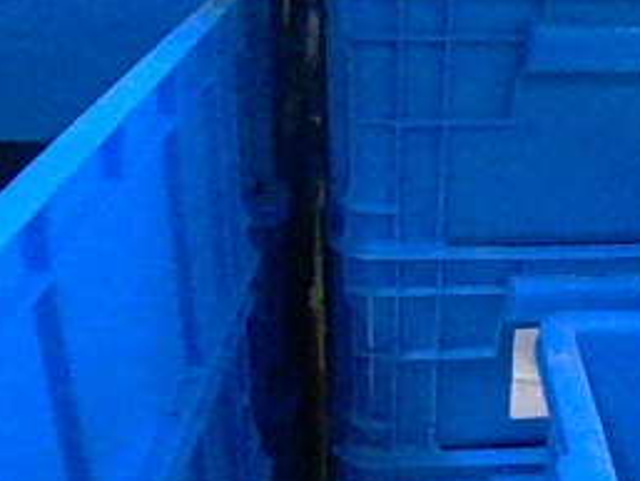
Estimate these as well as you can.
[request] I need to know which of pixel x=449, y=95 and pixel x=178, y=260 is farther from the camera.
[reply] pixel x=449, y=95
[request] Distance of pixel x=384, y=247 from camera < 40 centimeters? Write 1 for yes and 0 for no.
[reply] 0
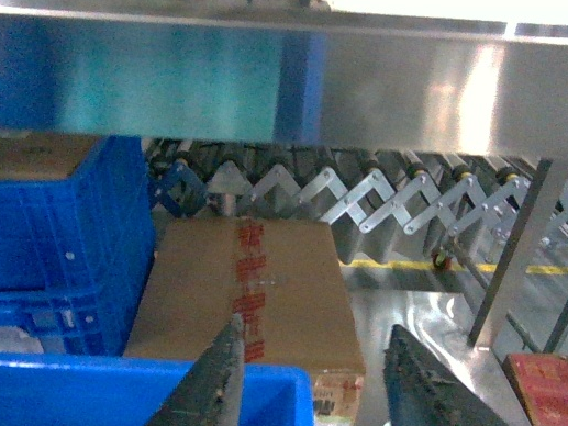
[request] I need to know which of pixel x=426, y=37 and pixel x=402, y=199 is farther from the camera.
[reply] pixel x=402, y=199
[request] Distance of pixel x=528, y=224 from camera < 42 centimeters? Write 1 for yes and 0 for no.
[reply] 0
